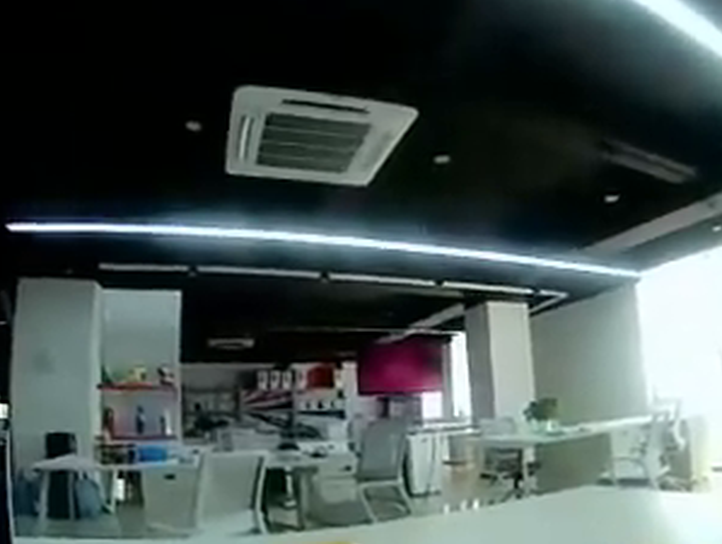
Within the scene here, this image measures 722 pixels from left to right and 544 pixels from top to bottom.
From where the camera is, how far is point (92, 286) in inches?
186.10

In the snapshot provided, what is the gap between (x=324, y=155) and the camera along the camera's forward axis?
9.116ft

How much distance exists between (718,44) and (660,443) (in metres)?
2.994

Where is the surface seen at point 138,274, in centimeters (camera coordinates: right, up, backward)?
(-229.3, 2.2, -490.1)

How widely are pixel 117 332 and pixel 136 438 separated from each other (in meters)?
0.826

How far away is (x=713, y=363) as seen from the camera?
362.4 centimetres

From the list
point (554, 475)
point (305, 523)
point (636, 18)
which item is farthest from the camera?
point (554, 475)

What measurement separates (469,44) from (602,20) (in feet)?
2.146

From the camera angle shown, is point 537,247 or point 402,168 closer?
point 402,168

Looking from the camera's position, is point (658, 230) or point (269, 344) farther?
point (269, 344)

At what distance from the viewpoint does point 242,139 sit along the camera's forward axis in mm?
2581

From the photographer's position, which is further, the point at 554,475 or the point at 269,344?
the point at 269,344

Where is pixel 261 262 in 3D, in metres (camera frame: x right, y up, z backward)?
(-0.913, 0.097, -4.650)

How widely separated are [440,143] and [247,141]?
3.874 feet

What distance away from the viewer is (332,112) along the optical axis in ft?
7.867

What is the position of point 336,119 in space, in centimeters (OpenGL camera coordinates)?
(-14.4, 74.4, -246.5)

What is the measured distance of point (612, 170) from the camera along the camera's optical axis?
323.5 centimetres

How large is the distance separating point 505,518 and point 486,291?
3841 millimetres

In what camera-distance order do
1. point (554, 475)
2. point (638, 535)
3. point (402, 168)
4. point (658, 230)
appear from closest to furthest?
point (638, 535)
point (402, 168)
point (658, 230)
point (554, 475)

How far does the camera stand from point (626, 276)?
4.490 metres

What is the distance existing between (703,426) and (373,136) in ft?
11.522

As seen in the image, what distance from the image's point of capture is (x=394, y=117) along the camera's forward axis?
245.5 cm

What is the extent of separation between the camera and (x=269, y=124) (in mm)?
2468
